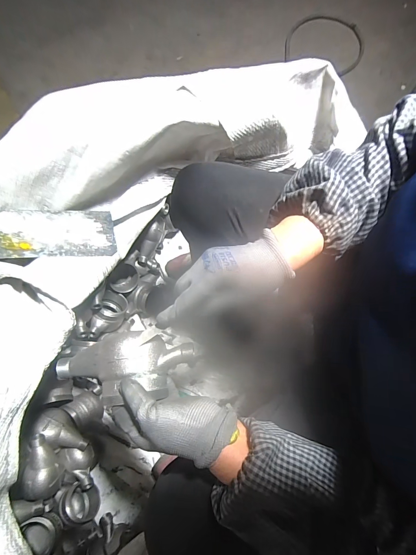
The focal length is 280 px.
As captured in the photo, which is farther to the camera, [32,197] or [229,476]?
[32,197]

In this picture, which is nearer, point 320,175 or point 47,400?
point 320,175

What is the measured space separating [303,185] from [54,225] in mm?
472

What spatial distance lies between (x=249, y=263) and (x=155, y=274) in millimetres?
542

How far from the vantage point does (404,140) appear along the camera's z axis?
0.944ft

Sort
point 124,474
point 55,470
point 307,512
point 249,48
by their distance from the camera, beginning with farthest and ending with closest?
point 249,48 → point 124,474 → point 55,470 → point 307,512

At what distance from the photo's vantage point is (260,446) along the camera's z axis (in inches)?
9.19

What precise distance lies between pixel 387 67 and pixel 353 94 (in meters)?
0.20

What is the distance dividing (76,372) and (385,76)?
1432 millimetres

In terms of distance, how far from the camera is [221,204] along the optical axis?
38.4 centimetres

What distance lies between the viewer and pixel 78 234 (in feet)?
1.89

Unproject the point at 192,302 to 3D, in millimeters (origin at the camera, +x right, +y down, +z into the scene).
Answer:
(-16, 27, 286)

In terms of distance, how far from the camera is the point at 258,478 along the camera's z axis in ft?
0.71

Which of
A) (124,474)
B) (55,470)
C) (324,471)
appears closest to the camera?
(324,471)

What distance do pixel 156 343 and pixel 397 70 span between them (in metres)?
1.41

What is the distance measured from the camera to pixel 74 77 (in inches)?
47.80

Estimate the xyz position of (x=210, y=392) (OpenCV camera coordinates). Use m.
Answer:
(0.007, 0.289, 0.669)

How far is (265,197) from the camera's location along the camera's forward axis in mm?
384

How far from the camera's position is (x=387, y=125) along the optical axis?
11.93 inches

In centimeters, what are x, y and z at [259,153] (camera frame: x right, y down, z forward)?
(11.2, -26.3, 66.3)

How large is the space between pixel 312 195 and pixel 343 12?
132.9 cm

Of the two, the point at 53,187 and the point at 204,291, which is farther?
the point at 53,187

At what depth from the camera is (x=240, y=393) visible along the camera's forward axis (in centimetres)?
67.5
